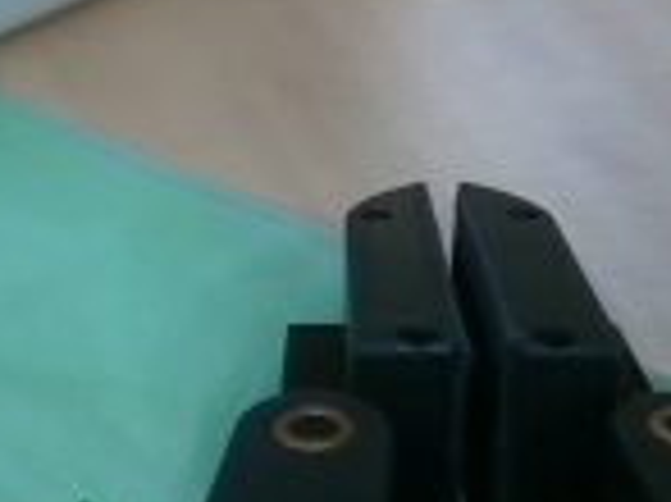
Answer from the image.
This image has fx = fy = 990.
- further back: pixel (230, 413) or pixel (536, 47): pixel (536, 47)
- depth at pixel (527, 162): 0.122 m
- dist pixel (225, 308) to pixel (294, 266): 0.009 m
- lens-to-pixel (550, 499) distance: 0.078 m
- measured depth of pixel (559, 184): 0.121 m
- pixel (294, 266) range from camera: 0.112 m
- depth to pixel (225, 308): 0.108 m
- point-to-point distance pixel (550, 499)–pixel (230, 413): 0.032 m
